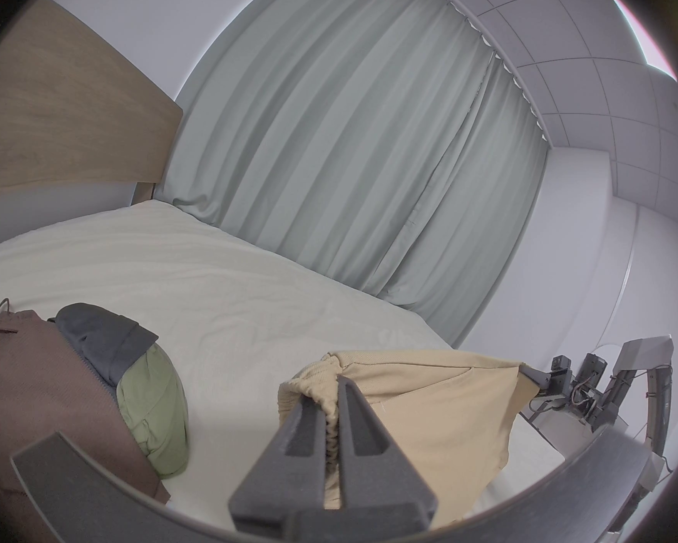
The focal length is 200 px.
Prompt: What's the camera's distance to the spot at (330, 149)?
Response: 98.1 centimeters.

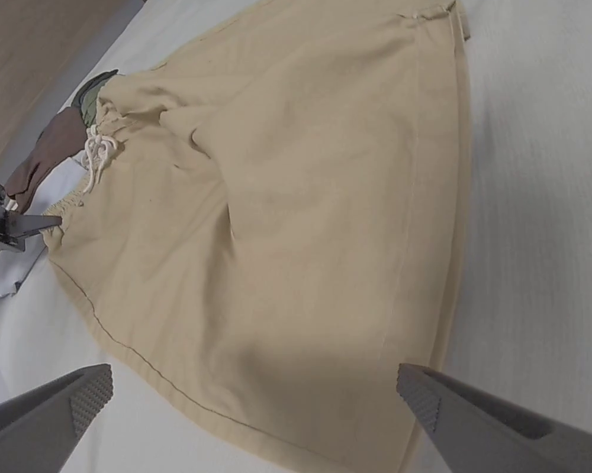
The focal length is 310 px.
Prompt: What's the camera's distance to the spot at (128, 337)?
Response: 18.9 centimeters.

